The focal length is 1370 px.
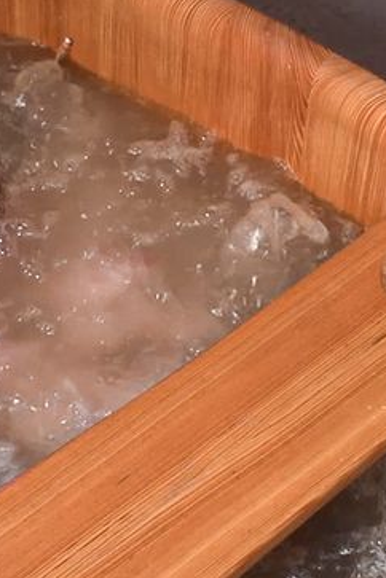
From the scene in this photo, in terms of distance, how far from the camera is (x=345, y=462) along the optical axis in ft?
4.38

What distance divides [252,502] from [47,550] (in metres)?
0.20

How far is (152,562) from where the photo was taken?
1.25m

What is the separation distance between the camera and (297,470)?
133cm

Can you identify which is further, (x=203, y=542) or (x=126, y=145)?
(x=126, y=145)

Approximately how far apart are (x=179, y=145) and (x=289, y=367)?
26.7 inches

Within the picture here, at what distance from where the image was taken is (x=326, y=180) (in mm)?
1878

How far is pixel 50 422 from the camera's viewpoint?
68.8 inches

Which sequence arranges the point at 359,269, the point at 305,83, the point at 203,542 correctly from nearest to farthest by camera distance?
the point at 203,542 → the point at 359,269 → the point at 305,83

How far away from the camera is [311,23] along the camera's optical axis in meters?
3.21

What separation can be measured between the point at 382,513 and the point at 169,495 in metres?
0.34

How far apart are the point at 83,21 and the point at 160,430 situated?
92 centimetres

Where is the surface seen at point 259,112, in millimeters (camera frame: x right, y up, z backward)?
(93, 248, -1911)

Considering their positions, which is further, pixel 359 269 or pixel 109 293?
pixel 109 293

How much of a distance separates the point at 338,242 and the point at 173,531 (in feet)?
2.27

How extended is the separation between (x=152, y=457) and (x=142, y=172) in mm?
748

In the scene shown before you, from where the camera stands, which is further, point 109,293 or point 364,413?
point 109,293

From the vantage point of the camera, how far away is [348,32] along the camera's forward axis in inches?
125

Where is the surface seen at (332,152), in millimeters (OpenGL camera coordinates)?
(187, 184, -1832)

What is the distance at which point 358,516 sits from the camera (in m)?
1.54

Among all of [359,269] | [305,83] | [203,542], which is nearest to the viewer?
[203,542]

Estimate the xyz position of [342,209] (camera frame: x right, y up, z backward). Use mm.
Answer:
(205, 110, -1882)

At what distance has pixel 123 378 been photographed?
1.79 metres
